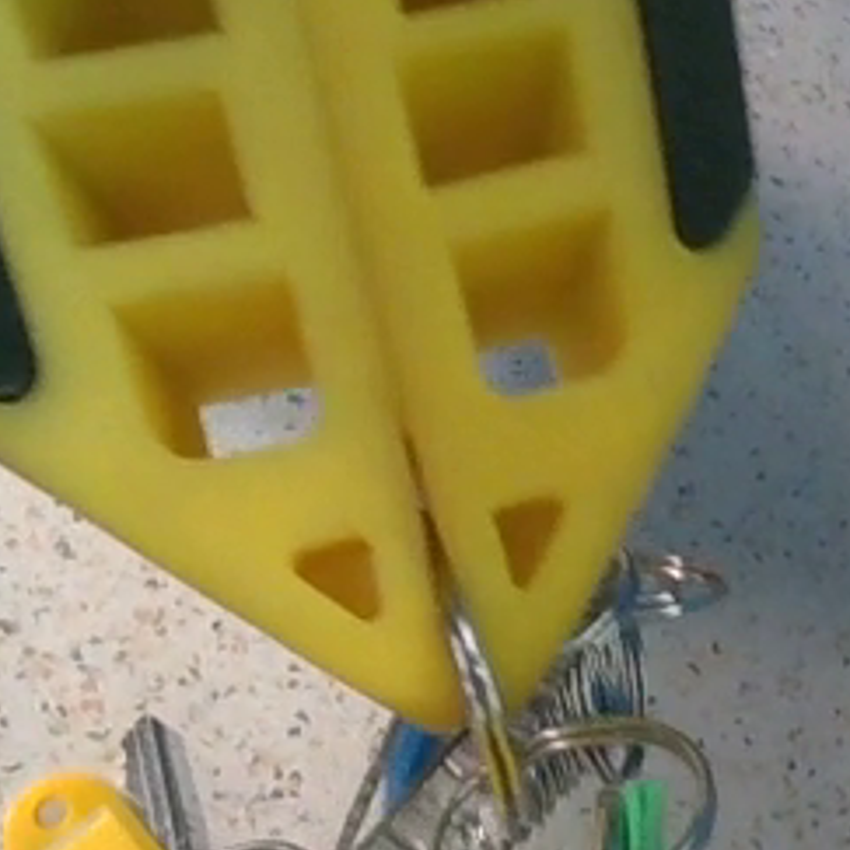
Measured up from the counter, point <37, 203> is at 205 mm.
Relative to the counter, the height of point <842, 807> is 0 mm.
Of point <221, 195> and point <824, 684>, point <221, 195> is higher.
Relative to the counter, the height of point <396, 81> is 212 mm.
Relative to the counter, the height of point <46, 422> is 196 mm.
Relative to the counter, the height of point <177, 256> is 204 mm.
